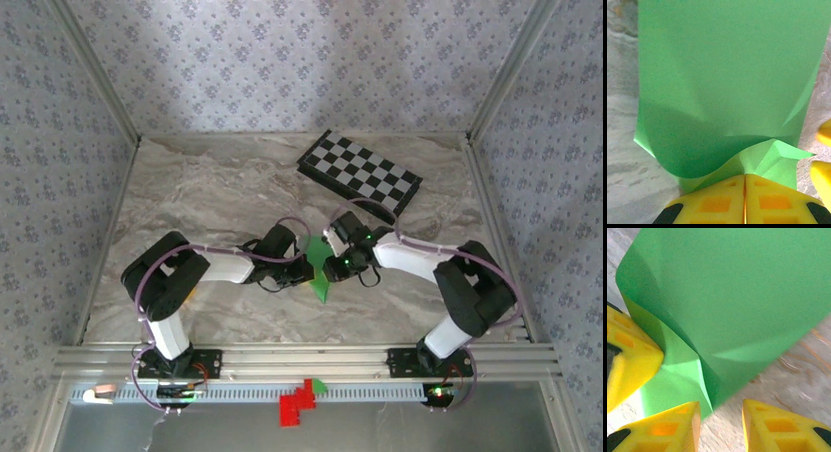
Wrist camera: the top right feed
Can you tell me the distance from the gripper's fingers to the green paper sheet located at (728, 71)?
5.7 centimeters.
